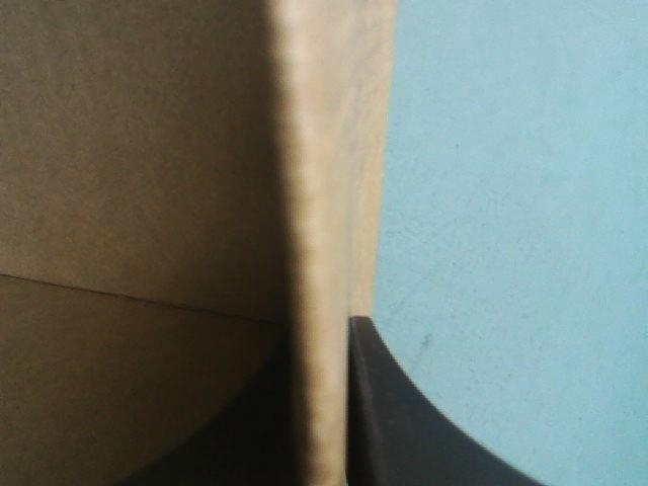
how far away is the surface at x=475, y=175 from the camera in this shot
Reply in plain English. The depth is 15.1 inches.
The surface at x=109, y=74 further away than the surface at x=594, y=431? (Y/N) N
how much further is the surface at x=587, y=430 than the surface at x=115, y=36 from the cam
Reply in plain English. by 8.1 inches
Estimate how far from the lens the surface at x=210, y=246 is. Reply in plain English. Maybe 7.7 inches.
Camera-to-surface at x=55, y=142 range? Reply in plain English. Roughly 7.3 inches.
How far is the surface at x=115, y=36 to the surface at x=55, y=142? Reply in plain English. Close to 1.8 inches.
